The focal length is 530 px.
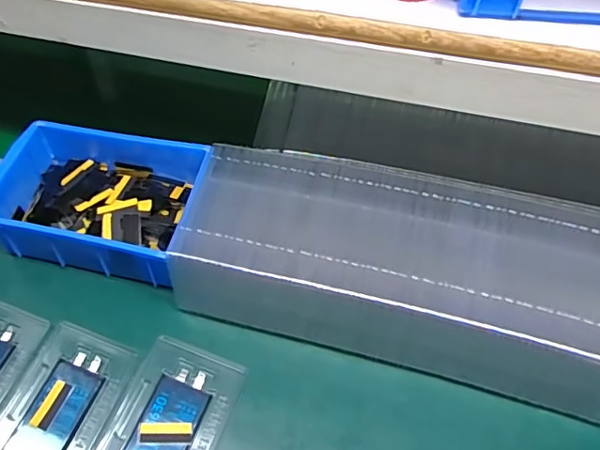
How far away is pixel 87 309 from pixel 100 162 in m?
0.168

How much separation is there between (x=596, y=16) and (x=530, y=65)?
1.81 inches

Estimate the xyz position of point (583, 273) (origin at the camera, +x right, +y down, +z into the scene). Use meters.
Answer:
(0.197, 0.036, 0.410)

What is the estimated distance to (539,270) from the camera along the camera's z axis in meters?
0.412

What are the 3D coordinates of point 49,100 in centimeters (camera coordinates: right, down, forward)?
(-37.7, -18.8, 75.3)

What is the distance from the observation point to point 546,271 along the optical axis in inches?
16.16

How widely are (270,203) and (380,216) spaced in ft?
0.284

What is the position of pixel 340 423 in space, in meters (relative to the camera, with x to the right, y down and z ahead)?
(0.030, 0.155, 0.416)

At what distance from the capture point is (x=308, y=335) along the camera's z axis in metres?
0.427

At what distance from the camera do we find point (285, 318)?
0.415m

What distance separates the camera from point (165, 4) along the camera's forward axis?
364 mm

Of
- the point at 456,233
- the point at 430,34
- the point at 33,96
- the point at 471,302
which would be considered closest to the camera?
the point at 430,34

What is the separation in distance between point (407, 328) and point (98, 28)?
0.330 m

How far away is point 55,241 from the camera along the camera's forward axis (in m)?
0.446

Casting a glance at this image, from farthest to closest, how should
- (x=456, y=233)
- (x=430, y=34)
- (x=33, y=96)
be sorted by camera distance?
(x=33, y=96), (x=456, y=233), (x=430, y=34)

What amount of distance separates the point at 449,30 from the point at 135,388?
0.340 meters

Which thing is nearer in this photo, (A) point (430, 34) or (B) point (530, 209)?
(A) point (430, 34)

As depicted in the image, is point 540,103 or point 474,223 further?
point 474,223

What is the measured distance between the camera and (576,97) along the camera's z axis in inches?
14.28

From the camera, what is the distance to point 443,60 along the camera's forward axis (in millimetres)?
357

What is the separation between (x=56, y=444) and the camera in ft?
1.223

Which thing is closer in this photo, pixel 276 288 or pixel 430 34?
pixel 430 34

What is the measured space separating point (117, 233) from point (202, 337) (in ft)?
0.416
